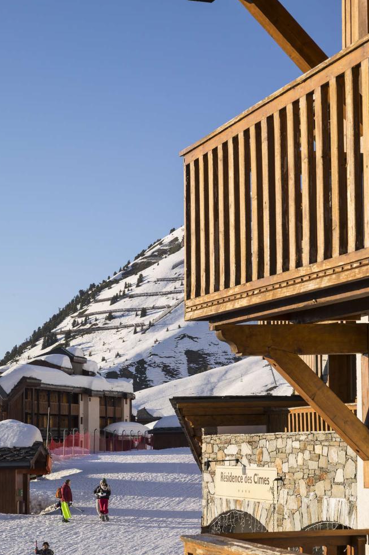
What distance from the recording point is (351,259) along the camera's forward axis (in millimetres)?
5127

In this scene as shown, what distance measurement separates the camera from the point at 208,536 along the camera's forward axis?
20.3 ft

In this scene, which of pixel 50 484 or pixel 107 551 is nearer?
pixel 107 551

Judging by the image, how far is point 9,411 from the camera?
5507 centimetres

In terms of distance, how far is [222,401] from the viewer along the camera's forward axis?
15632 millimetres

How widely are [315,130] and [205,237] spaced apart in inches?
62.3

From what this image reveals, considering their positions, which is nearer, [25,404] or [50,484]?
[50,484]

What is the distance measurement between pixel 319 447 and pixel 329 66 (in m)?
5.21

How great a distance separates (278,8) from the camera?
7.19 meters

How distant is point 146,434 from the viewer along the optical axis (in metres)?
68.0

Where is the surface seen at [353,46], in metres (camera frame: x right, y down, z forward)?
(0.97, -1.33, 5.20)

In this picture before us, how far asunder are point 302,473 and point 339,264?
526cm

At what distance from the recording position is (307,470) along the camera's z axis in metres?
9.88

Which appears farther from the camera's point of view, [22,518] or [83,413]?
[83,413]

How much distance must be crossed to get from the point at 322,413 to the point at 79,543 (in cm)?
1728

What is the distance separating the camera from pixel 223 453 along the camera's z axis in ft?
39.9

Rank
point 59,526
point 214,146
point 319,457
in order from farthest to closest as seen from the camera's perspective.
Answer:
point 59,526, point 319,457, point 214,146

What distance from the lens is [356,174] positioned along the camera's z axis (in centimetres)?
518

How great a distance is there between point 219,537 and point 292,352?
1514 mm

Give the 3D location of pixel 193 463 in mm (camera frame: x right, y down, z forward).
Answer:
(443, 9134, 44011)

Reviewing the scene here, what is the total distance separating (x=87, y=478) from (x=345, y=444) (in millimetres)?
31038

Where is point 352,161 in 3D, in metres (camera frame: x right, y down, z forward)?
(0.96, -0.67, 5.18)

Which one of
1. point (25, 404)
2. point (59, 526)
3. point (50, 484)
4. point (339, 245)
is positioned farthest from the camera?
point (25, 404)
